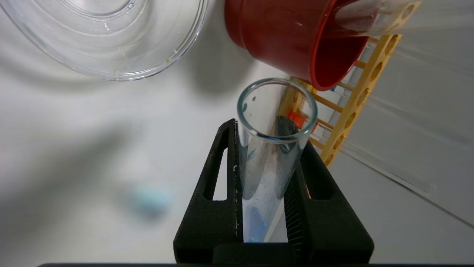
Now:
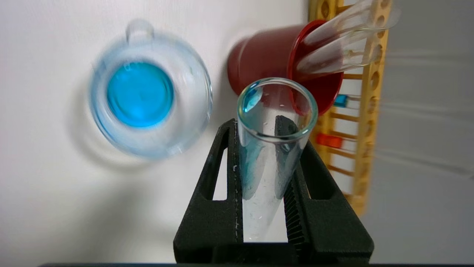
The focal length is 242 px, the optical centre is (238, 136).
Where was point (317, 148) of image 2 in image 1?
hidden
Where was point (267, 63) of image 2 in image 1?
[293, 1]
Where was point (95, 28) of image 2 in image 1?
out of view
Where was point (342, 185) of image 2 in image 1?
hidden
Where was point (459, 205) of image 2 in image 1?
[383, 208]
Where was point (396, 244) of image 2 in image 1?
hidden
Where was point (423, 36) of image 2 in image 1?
[416, 44]
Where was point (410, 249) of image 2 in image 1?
hidden
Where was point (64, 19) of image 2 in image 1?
out of view
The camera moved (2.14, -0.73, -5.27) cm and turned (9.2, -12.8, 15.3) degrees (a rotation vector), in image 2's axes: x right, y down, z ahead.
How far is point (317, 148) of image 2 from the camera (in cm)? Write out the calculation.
Same point in image 1: hidden, so can't triangulate
Depth by eye: about 37.5 cm
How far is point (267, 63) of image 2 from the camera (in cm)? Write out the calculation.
Same point in image 1: (293, 1)
Lens distortion: small
Corrected for the turn = (293, 1) rotated by (-9.2, 12.8, -15.3) degrees = (313, 25)
Shift in x = 313 - 267 = 46 px
Pixels from centre = 313 - 238 = 75 px
Depth = (focal length * move right - pixels from centre * move ahead) / shift = (242 * 2.14 - 75 * (-5.27)) / 46 = (517.88 - (-395.25)) / 46 = 913.13 / 46 = 19.9 cm
